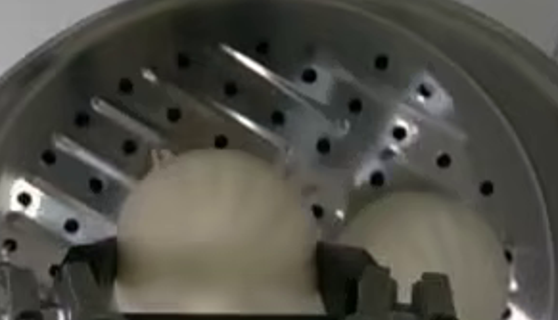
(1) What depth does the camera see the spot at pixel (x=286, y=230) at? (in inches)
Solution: The camera is 9 in from the spot at pixel (x=286, y=230).
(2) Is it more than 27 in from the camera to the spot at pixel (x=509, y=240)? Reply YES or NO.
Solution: NO.
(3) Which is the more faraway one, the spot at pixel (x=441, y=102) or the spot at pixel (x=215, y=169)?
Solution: It would be the spot at pixel (x=441, y=102).
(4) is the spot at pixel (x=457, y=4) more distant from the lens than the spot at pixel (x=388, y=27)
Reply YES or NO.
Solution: NO.
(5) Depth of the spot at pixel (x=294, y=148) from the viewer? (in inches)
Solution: Looks like 11 in.
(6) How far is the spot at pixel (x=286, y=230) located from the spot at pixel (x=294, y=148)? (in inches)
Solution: Looks like 3 in.
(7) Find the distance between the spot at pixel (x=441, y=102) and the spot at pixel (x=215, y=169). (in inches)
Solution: 5 in
